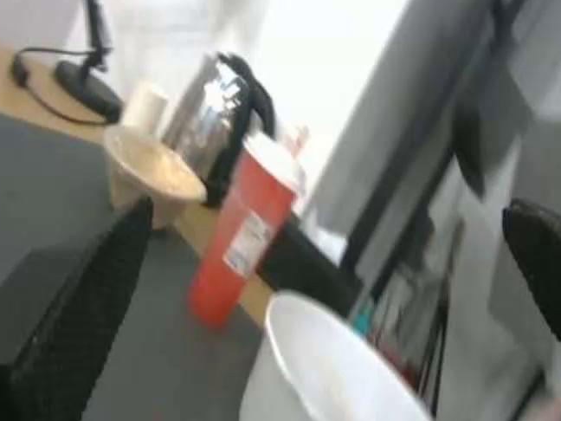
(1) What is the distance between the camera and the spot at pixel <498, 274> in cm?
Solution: 189.3 cm
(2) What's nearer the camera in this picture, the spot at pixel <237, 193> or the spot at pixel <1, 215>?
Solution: the spot at pixel <1, 215>
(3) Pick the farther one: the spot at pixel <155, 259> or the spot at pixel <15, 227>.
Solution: the spot at pixel <155, 259>
